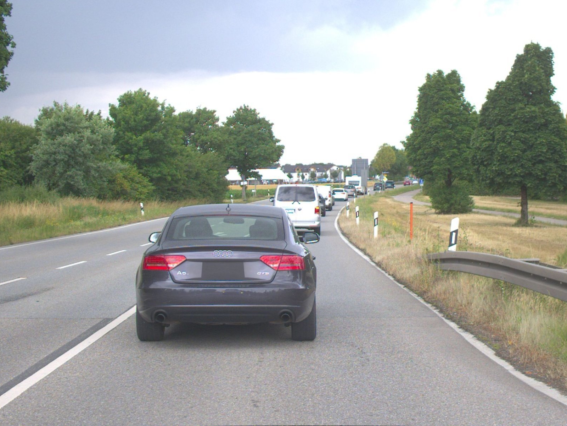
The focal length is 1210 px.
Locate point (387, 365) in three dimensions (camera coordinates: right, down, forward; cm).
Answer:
(93, 135, 1086)

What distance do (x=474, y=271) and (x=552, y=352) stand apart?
694cm

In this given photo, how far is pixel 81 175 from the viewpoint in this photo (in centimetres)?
7463

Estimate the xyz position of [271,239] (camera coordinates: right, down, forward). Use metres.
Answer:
(-0.12, 0.25, 11.71)

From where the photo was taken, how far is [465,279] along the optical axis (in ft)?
59.5

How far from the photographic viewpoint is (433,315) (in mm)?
15130

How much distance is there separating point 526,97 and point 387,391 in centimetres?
6021

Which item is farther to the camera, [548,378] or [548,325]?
[548,325]

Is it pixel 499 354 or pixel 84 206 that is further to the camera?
pixel 84 206

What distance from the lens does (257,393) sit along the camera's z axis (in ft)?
30.2

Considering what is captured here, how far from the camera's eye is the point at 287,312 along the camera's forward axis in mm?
11161

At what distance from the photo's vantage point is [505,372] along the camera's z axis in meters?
10.4

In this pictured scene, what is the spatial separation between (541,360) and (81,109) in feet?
218

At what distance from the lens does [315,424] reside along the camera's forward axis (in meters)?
8.12

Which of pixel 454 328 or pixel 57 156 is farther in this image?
pixel 57 156

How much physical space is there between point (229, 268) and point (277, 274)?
51 centimetres

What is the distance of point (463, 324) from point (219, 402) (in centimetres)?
578

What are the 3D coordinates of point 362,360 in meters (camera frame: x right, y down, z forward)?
(0.73, 1.35, 11.23)

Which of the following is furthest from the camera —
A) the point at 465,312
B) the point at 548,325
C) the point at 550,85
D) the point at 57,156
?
the point at 57,156

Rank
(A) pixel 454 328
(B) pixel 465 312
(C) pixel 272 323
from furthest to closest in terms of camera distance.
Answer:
(B) pixel 465 312 > (A) pixel 454 328 > (C) pixel 272 323

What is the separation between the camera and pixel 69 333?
1329 centimetres

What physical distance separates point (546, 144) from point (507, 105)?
129 inches

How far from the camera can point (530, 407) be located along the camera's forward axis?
872 cm
